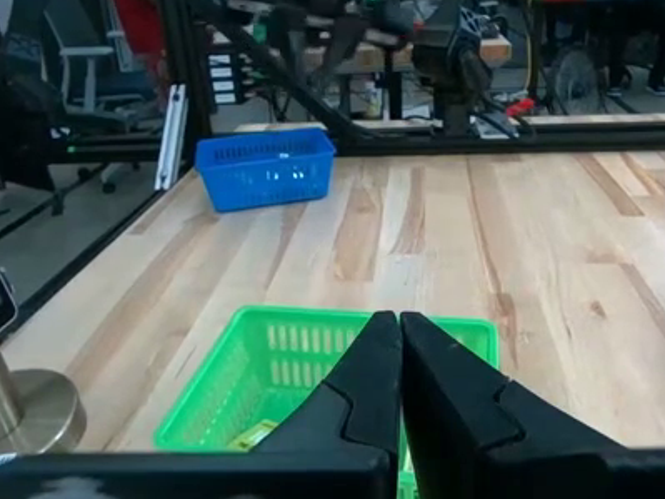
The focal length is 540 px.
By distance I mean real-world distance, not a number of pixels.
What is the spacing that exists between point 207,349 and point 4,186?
334.1cm

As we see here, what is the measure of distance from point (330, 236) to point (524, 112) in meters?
0.415

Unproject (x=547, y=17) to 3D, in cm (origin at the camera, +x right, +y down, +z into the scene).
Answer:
(138.2, -148.7, 339.5)

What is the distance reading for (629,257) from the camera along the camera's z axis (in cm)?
46.0

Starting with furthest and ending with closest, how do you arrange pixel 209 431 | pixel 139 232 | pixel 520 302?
pixel 139 232 > pixel 520 302 > pixel 209 431

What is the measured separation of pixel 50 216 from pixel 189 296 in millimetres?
2810

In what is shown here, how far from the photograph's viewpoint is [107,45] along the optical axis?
3.099 meters

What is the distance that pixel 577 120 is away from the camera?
2.622ft

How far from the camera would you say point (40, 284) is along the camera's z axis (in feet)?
1.645

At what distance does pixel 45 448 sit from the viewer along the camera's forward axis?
0.300 metres

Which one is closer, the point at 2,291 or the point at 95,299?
the point at 2,291

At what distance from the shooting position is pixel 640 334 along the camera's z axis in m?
0.370

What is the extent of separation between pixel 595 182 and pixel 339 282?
349mm

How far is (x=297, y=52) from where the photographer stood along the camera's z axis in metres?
0.527

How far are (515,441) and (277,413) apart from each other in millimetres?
292

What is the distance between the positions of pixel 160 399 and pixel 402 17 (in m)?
0.409

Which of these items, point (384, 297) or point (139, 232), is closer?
point (384, 297)

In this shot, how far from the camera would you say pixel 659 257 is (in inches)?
17.94

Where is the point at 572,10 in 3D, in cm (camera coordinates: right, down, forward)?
(153.9, -152.7, 337.6)

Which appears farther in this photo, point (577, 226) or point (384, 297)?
point (577, 226)

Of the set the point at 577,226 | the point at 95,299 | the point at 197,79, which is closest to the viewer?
the point at 95,299

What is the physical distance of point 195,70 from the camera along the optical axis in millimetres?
749

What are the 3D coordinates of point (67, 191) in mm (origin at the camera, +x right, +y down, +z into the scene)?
(-1534, -339, 3210)
